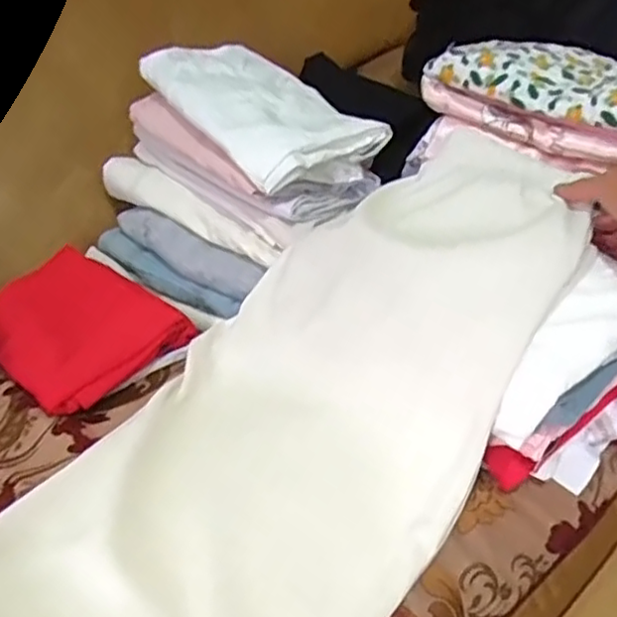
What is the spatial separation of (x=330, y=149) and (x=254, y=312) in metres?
0.193

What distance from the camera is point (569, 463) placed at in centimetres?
51.9

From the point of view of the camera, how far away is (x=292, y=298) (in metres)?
0.576

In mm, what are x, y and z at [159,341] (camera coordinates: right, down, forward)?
(-141, 31, 621)

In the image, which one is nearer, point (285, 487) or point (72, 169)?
point (285, 487)

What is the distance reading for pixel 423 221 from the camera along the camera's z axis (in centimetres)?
56.8

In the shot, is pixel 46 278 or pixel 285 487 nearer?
pixel 285 487

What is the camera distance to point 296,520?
0.454m

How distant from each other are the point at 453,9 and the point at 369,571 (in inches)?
35.40

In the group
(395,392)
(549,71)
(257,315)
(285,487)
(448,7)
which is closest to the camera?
(285,487)

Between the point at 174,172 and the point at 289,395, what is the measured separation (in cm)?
34.2

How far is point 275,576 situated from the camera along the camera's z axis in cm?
41.3

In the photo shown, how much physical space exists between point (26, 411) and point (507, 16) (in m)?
0.876

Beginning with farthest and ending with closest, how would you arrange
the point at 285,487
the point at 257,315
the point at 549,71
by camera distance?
1. the point at 549,71
2. the point at 257,315
3. the point at 285,487

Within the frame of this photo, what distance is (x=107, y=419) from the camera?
58.3 cm

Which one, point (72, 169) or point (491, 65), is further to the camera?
point (72, 169)

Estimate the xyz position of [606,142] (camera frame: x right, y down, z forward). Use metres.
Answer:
(0.273, -0.152, 0.604)

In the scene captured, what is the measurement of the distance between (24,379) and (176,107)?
1.087ft

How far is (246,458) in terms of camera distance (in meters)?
0.492

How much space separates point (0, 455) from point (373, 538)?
1.037 ft

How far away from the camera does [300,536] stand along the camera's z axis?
0.444 meters

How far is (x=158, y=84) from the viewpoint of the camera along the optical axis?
2.465ft

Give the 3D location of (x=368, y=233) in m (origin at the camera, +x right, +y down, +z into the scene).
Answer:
(0.050, -0.063, 0.553)
